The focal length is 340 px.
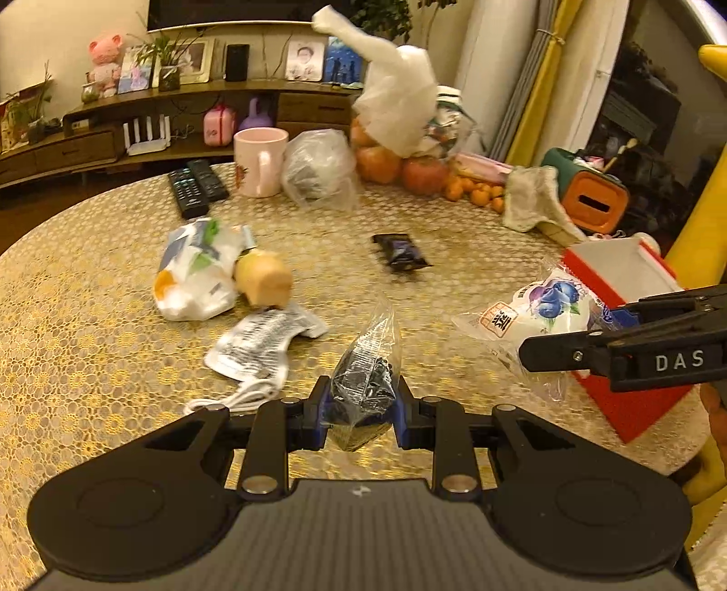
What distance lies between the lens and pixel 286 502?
55 mm

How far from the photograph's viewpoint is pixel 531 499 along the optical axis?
0.050m

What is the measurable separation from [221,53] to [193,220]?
5.277ft

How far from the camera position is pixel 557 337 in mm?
142

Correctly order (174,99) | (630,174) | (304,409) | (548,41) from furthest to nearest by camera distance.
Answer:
(630,174) → (174,99) → (548,41) → (304,409)

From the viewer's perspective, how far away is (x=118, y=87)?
4.026 feet

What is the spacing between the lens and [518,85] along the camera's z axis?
51.81 inches

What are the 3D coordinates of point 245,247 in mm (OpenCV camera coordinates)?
(-137, -65, 387)

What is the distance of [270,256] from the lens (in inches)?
12.07

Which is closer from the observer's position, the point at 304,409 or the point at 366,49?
the point at 304,409

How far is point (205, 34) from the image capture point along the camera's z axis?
4.077 ft

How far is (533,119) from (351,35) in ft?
4.921

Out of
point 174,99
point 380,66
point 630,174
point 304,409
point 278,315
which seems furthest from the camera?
point 630,174

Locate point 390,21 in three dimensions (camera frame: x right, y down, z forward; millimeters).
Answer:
(144, -1351, 1218)

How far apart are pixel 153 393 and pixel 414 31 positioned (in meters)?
1.894

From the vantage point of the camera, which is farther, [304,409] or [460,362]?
[460,362]

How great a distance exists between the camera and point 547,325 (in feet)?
0.530

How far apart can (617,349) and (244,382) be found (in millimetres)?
253

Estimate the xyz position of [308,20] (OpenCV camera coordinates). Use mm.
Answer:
(-265, -1442, 1278)

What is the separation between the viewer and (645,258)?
41.9cm

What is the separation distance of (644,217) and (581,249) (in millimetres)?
2714

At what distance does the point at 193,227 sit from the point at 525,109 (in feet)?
5.514

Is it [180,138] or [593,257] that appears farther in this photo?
[180,138]
